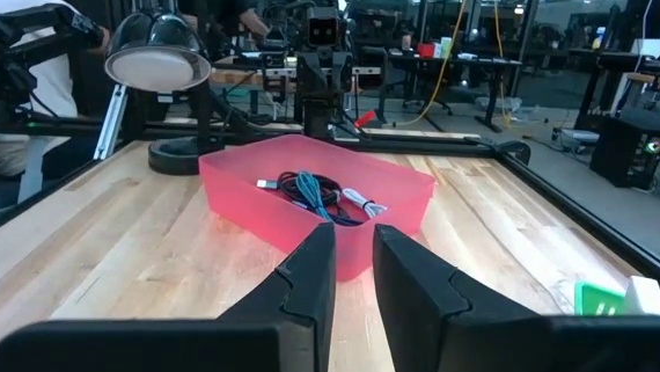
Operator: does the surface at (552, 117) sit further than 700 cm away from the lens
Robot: No.
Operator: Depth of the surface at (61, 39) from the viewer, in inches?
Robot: About 30.2 in.
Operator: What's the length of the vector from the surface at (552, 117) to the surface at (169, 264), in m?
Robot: About 4.764 m.
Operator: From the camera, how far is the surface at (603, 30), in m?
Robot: About 3.449 m.
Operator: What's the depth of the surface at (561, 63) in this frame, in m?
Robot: About 3.992 m.
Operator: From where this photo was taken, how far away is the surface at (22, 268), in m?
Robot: About 0.357 m.
